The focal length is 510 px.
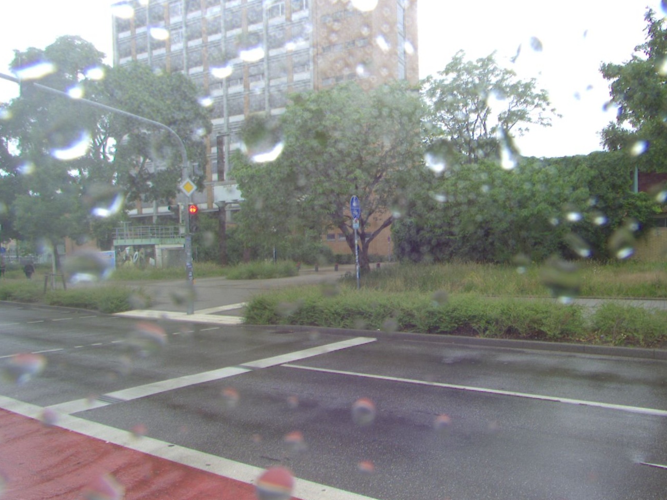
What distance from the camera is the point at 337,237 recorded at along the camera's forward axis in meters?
61.6

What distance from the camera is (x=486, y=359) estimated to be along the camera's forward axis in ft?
30.4

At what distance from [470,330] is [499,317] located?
73 centimetres

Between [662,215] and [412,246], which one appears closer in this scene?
[662,215]

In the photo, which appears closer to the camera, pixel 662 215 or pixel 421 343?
pixel 421 343

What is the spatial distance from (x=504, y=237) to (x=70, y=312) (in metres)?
18.9

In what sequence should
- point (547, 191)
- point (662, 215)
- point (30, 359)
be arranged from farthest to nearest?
1. point (662, 215)
2. point (547, 191)
3. point (30, 359)

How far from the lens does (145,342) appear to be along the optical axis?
10356mm

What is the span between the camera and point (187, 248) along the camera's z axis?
38452 mm

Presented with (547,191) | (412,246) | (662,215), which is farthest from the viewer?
(412,246)

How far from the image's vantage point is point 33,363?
8281 millimetres

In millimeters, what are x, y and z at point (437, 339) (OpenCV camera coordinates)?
(1973, 1634, 9417)

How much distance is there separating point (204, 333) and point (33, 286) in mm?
14606

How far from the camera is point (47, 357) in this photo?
8.88 meters

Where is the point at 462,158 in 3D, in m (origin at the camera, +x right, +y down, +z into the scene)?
(4.85, -3.27, 18.74)

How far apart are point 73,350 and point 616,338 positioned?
9.45 meters

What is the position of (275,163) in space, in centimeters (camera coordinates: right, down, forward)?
(-192, -283, 1756)

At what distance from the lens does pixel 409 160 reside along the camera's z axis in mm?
19662

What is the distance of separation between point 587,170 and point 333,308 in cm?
1491

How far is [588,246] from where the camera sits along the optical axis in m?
25.2

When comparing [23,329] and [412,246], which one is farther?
[412,246]

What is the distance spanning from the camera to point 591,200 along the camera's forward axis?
968 inches

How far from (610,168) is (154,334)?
22701 mm
